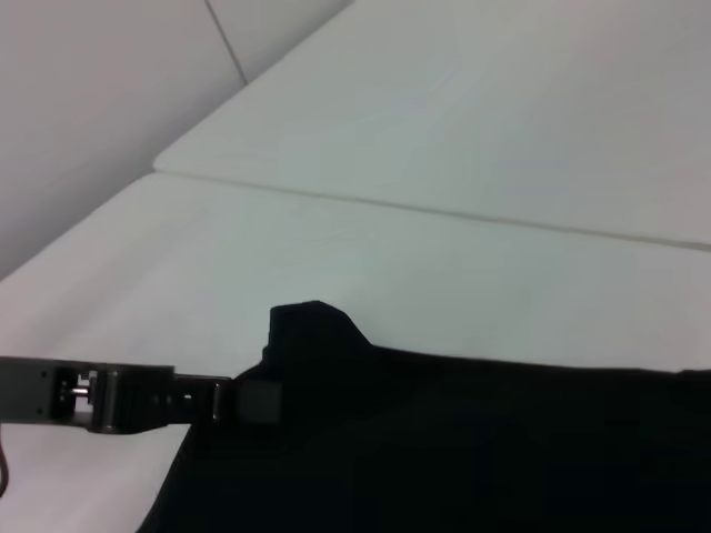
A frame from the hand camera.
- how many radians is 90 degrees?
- 90 degrees is π/2 radians, about 1.571.
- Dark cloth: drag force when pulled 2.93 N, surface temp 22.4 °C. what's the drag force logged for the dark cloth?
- 2.93 N
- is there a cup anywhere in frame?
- No, no cup in view.
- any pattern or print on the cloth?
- No, it looks plain with no visible print.
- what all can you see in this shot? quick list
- Black fabric, a gripper finger, white surface with a seam
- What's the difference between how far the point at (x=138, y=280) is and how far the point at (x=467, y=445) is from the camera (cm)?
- about 24.3 centimetres
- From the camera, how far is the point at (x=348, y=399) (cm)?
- about 33.3 centimetres
